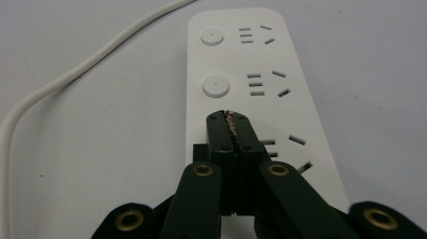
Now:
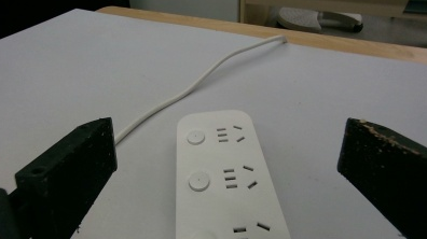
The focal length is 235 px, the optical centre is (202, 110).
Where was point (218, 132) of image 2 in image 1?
[240, 33]
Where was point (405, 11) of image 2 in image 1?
out of view
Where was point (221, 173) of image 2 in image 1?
[244, 79]
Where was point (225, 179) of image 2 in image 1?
[250, 85]
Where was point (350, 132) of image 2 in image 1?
on the gripper
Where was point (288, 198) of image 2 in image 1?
[320, 116]
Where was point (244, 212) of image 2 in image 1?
[273, 123]
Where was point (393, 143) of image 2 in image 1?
on the gripper
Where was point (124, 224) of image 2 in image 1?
[124, 135]
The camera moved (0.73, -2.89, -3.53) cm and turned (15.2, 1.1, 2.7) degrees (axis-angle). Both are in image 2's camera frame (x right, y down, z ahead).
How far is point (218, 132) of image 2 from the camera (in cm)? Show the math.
Match in image 1: (240, 33)
Lens distortion: small
Corrected for the turn = (240, 33) rotated by (-15.2, -1.1, -2.7) degrees = (232, 97)
Disparity in y = 97 - 132 = -35 px
Pixels from centre = 97 - 110 = -13 px
Depth = (focal length * move down - pixels from centre * move ahead) / disparity = (235 * (-2.89) - (-13) * (-3.53)) / (-35) = (-679.15 - 45.89) / (-35) = -725.04 / (-35) = 20.7 cm
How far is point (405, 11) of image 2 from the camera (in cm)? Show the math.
Match in image 1: out of view, so can't triangulate
Depth: about 108.1 cm
